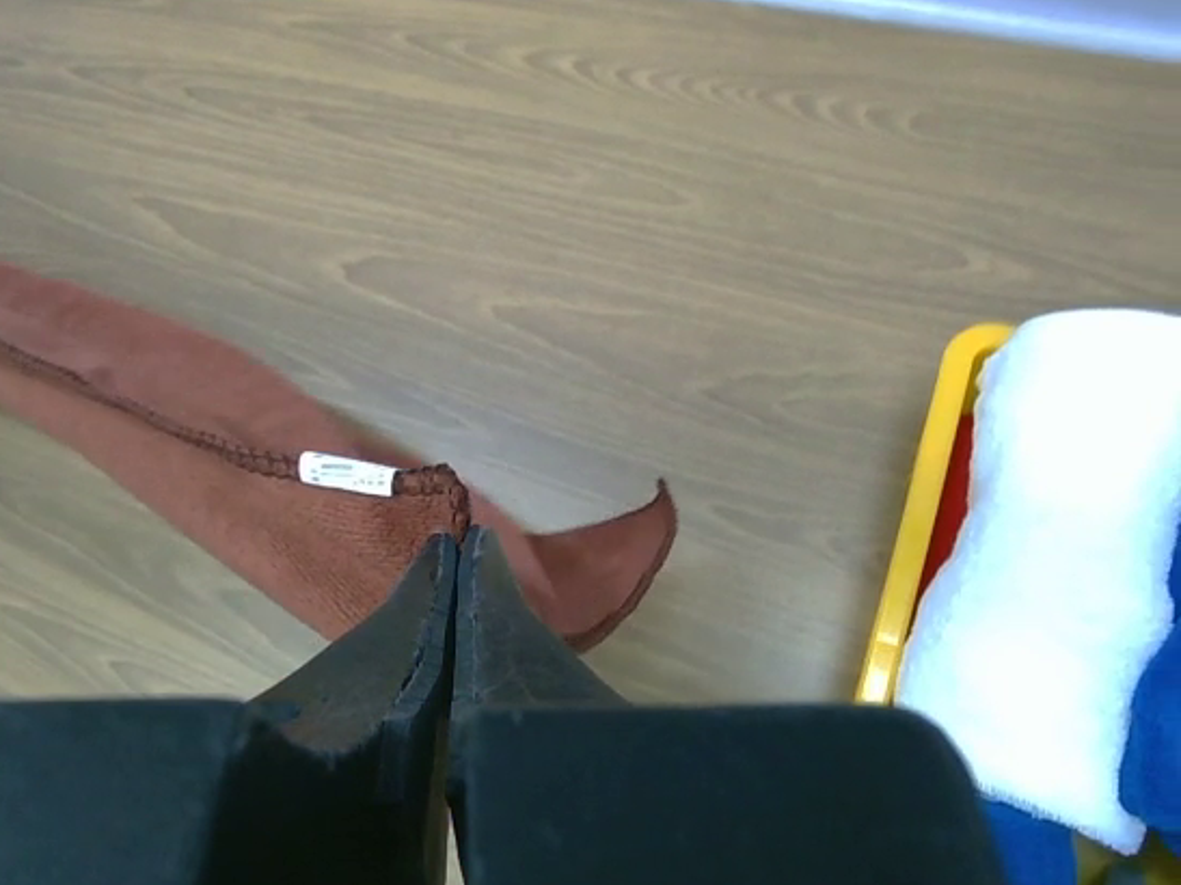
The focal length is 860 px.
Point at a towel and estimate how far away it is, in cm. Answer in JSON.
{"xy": [1043, 616], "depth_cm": 28.9}
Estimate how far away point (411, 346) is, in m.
0.51
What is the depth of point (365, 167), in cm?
56.3
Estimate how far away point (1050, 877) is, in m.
0.28
